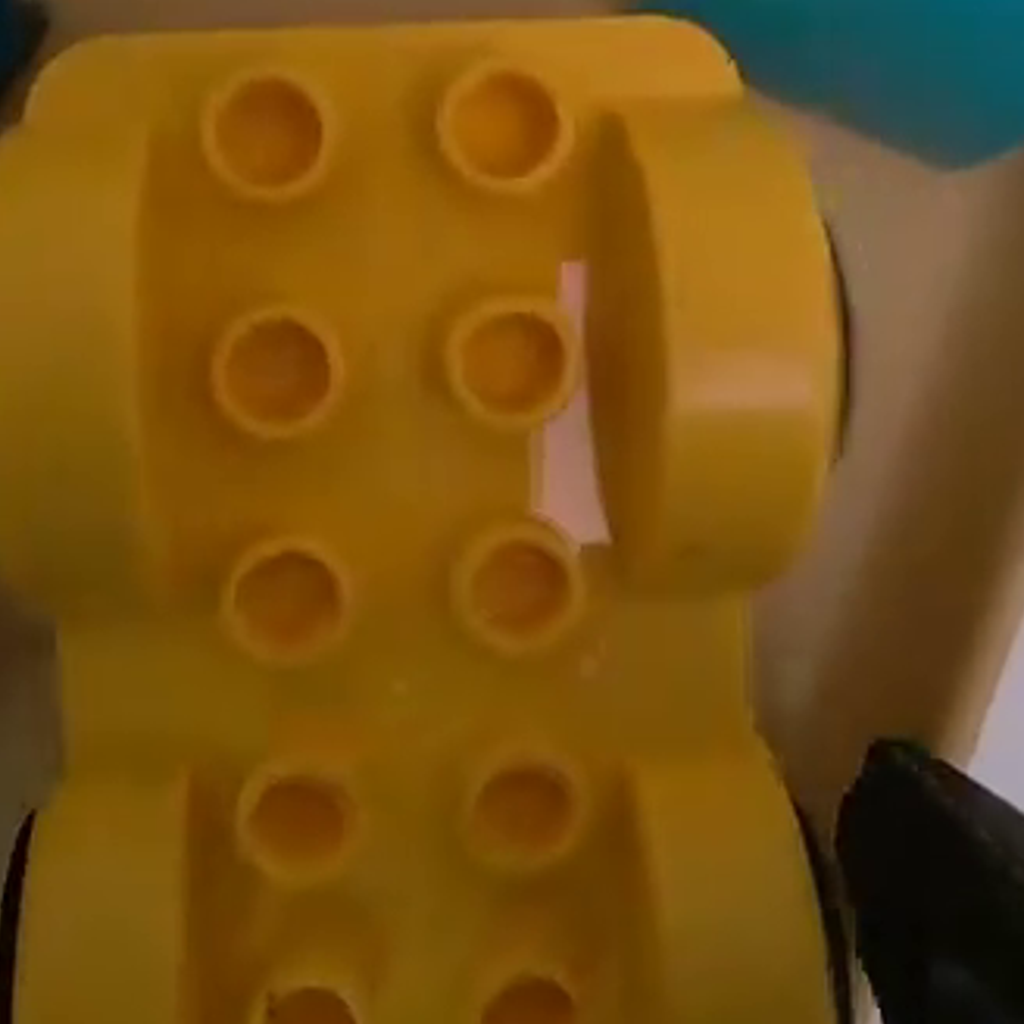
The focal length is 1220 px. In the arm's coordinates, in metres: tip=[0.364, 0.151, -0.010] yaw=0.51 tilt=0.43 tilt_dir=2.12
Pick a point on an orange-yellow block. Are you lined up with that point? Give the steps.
Orange-yellow block: pixel (416, 825)
Going straight down, the gripper lands at: (363, 813)
Offset right in the picture ≈ 0.003 m
Offset up in the picture ≈ 0.004 m
Picture right, in the arm's axes = (cos(yaw), sin(yaw)) = (cos(0.51), sin(0.51)) = (0.873, 0.488)
Picture up, in the arm's axes = (-sin(yaw), cos(yaw)) = (-0.488, 0.873)
Move = offset right × picture right + offset up × picture up = 0.003 × (0.873, 0.488) + 0.004 × (-0.488, 0.873) = (0.001, 0.005) m
Target = tip + move = (0.364, 0.151) + (0.001, 0.005) = (0.365, 0.156) m
Distance to move = √(0.001² + 0.005²) = 0.005 m
Lined up (within 0.02 m)? 0.005 < 0.02, so yes
